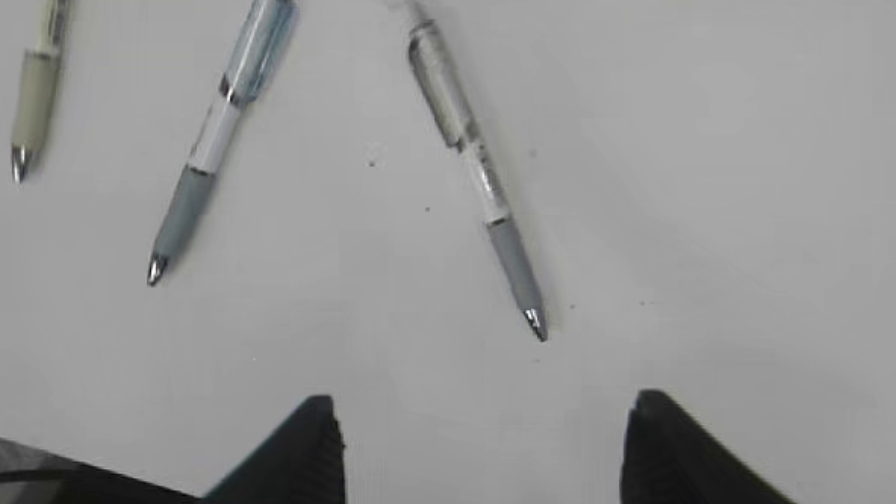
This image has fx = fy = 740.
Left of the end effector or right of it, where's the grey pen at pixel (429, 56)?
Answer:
left
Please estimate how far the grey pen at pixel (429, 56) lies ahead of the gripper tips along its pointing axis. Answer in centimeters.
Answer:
20.4 cm
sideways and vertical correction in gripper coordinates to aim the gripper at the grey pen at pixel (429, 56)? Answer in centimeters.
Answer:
left: 1.6 cm, then up: 2.4 cm
